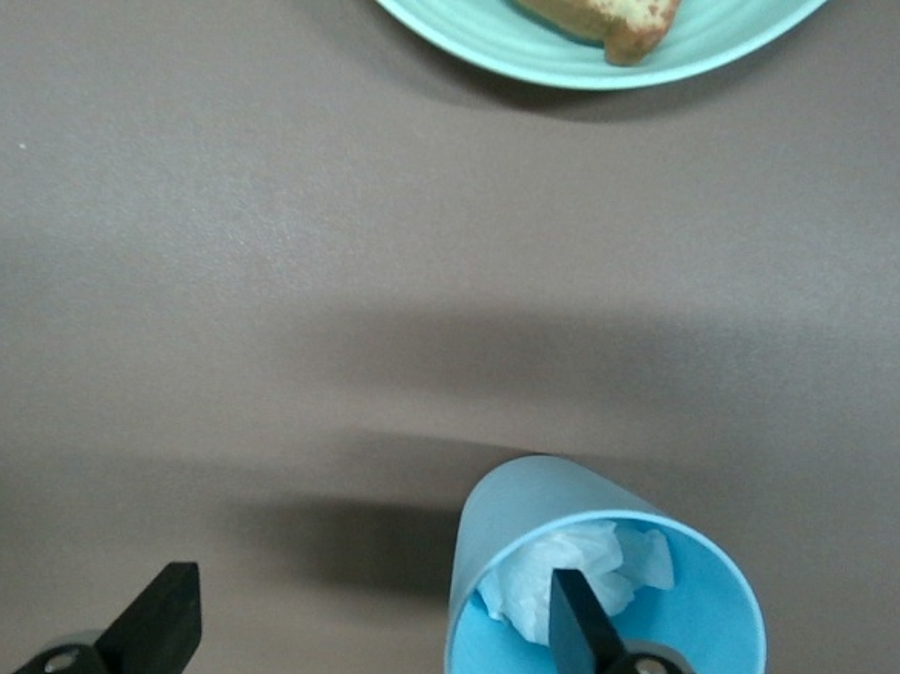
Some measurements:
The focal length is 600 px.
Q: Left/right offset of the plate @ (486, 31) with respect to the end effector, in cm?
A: Right by 3.3 centimetres
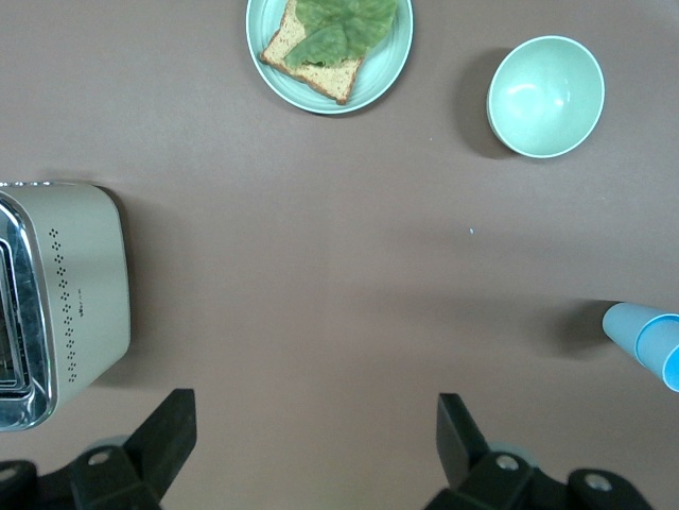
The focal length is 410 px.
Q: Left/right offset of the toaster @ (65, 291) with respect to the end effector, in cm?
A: Left by 28.1 centimetres
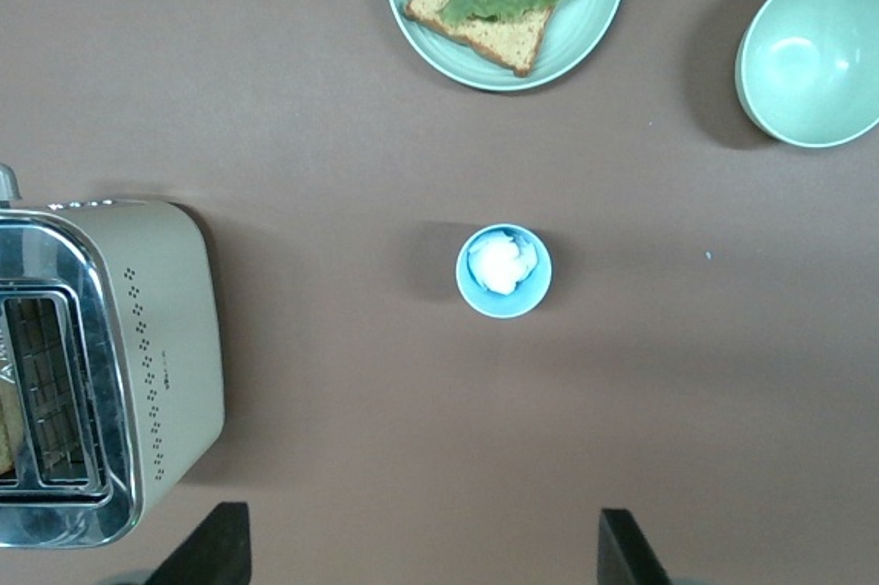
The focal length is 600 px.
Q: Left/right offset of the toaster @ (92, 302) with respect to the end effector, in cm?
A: Left by 24.0 centimetres
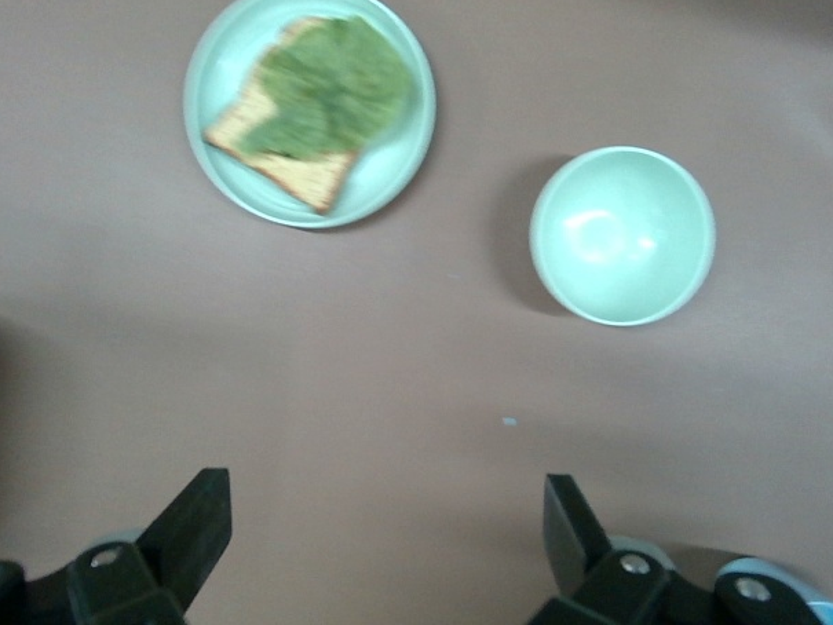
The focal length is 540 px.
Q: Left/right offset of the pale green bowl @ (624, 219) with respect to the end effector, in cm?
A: Right by 17.8 centimetres
